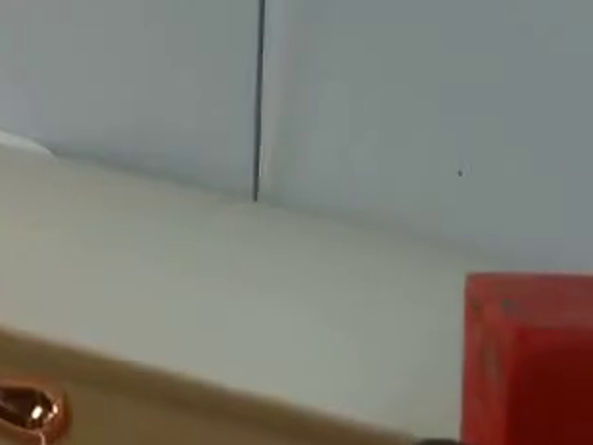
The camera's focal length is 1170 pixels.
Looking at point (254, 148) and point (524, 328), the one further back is point (254, 148).
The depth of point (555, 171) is 55.5 cm.
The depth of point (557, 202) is 56.9 cm.
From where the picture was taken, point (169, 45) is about 58.7 cm away.
